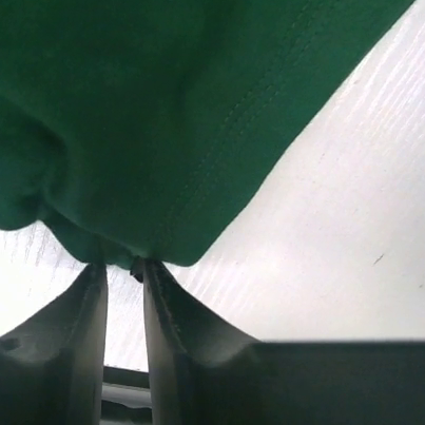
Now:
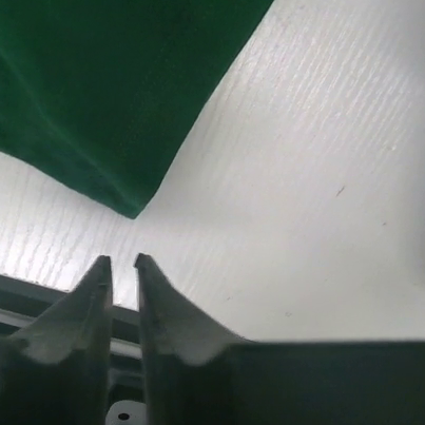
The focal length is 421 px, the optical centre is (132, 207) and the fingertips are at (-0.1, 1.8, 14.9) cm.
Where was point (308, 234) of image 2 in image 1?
[341, 299]
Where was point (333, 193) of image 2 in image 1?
[372, 261]
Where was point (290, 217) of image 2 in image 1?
[324, 284]
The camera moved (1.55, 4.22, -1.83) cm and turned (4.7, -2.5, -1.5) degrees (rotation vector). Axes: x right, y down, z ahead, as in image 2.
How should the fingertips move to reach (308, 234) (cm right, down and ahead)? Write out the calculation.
In image 1: (341, 299)
Lens distortion: small
With the camera's turn undone = (341, 299) rotated by (-4.7, 2.5, 1.5) degrees = (366, 345)
Shift in y = 345 − 234 = 111 px
Pixels from centre = 345 − 207 = 138 px
Depth = (focal length × move down − pixels from centre × move ahead) / shift = (421 × 4.22 − 138 × (-1.83)) / 111 = (1776.62 − (-252.54)) / 111 = 2029.16 / 111 = 18.3 cm
Right of the camera = (x − centre x) × depth / focal length = (308 − 132) × 18.3 / 421 = 7.7 cm
Down from the camera = (y − centre y) × depth / focal length = (234 − 207) × 18.3 / 421 = 1.2 cm
Offset = (right, down, depth) − fingertips = (7.7, 1.2, 18.3) − (-0.1, 1.8, 14.9) = (7.8, -0.6, 3.4) cm
Is that point where the fingertips would close? no
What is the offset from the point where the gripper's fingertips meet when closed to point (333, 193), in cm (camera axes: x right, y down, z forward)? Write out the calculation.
In image 1: (372, 261)
Lens distortion: small
With the camera's turn undone = (372, 261) rotated by (-4.7, 2.5, 1.5) degrees = (399, 305)
Shift in y = 305 − 193 = 112 px
Pixels from centre = 305 − 207 = 98 px
Depth = (focal length × move down − pixels from centre × move ahead) / shift = (421 × 4.22 − 98 × (-1.83)) / 112 = (1776.62 − (-179.34)) / 112 = 1955.96 / 112 = 17.5 cm
Right of the camera = (x − centre x) × depth / focal length = (333 − 132) × 17.5 / 421 = 8.4 cm
Down from the camera = (y − centre y) × depth / focal length = (193 − 207) × 17.5 / 421 = -0.6 cm
Offset = (right, down, depth) − fingertips = (8.4, -0.6, 17.5) − (-0.1, 1.8, 14.9) = (8.5, -2.4, 2.6) cm
Is that point where the fingertips would close? no
